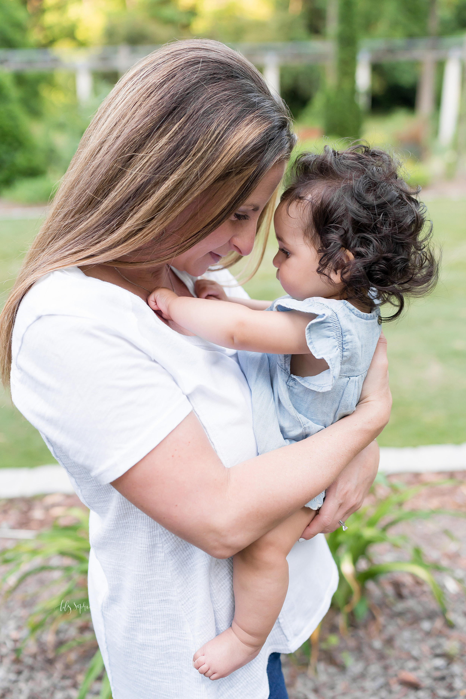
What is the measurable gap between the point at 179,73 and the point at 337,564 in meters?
2.03

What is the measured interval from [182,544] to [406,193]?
0.99 metres

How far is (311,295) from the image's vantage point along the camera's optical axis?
4.61 ft

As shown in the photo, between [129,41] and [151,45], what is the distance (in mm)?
1521

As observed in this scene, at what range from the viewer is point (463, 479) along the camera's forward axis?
11.1ft

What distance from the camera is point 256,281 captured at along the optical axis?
7.35 m

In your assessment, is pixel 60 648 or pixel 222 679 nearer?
pixel 222 679

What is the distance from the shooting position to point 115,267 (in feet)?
4.06

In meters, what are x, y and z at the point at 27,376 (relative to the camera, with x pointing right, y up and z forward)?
(-0.36, -0.05, 0.99)

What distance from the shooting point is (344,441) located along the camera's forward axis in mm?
1233

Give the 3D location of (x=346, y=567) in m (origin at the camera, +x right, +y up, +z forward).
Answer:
(0.46, -0.89, 2.29)

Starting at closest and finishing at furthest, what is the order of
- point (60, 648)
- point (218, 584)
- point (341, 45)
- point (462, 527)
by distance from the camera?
1. point (218, 584)
2. point (60, 648)
3. point (462, 527)
4. point (341, 45)

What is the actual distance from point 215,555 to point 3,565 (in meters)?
2.22

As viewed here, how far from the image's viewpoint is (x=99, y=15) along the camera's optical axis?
23.1 meters

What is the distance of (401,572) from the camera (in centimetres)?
269

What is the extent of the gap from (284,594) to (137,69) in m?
1.17

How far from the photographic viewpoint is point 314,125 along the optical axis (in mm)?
16578

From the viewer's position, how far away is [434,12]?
1638cm

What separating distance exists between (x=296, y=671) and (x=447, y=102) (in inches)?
737

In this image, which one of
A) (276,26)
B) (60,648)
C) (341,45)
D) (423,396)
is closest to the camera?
(60,648)

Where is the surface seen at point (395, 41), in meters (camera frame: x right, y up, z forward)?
(5.19, 9.87, 18.06)
